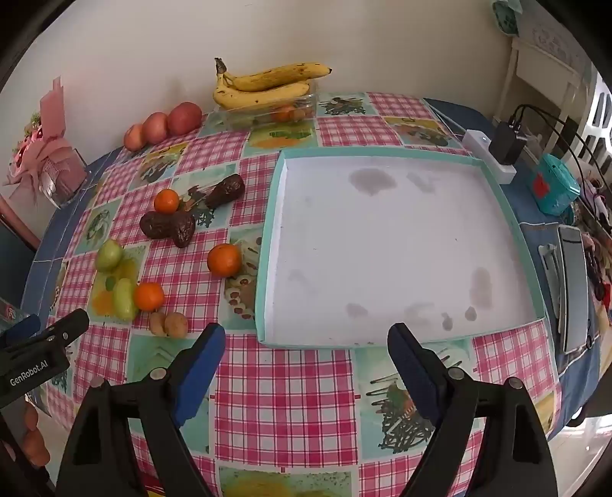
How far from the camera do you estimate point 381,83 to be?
15.66 inches

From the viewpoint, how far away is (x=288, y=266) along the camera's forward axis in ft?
0.752

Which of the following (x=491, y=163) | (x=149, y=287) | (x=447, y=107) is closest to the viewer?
(x=149, y=287)

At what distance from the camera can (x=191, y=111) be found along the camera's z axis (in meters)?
0.378

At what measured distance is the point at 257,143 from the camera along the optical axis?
335mm

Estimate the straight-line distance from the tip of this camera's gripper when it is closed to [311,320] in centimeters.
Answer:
7.5

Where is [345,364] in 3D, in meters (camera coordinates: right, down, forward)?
(0.035, 0.086, 0.183)

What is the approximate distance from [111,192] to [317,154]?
0.428 metres

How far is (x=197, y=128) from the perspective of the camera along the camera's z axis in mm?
418

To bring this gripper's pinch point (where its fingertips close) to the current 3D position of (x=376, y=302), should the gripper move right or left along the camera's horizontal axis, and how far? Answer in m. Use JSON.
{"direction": "right", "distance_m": 0.064}

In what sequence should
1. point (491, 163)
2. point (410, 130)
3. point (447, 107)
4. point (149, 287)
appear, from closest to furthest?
point (149, 287) → point (491, 163) → point (410, 130) → point (447, 107)

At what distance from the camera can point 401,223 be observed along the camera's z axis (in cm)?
23.8

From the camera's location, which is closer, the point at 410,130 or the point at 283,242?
the point at 283,242

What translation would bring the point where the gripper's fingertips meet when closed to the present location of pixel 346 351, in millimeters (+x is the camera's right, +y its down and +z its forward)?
(35, 39, 59)

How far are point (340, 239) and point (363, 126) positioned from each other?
235mm

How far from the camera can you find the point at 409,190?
0.850 feet

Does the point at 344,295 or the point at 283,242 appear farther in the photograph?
the point at 283,242

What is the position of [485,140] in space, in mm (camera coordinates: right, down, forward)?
(316, -215, 277)

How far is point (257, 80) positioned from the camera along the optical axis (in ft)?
1.042

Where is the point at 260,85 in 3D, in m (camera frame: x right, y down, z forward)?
(-0.079, -0.318, 0.328)

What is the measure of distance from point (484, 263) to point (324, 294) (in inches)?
7.26

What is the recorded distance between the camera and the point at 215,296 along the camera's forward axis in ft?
0.738

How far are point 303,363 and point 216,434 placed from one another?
0.106 m

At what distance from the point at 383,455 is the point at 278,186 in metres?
0.288

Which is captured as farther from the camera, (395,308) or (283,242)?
(283,242)

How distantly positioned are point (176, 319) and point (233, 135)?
1.079ft

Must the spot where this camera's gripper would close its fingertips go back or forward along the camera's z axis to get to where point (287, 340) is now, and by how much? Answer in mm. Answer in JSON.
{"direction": "forward", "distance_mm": 68}
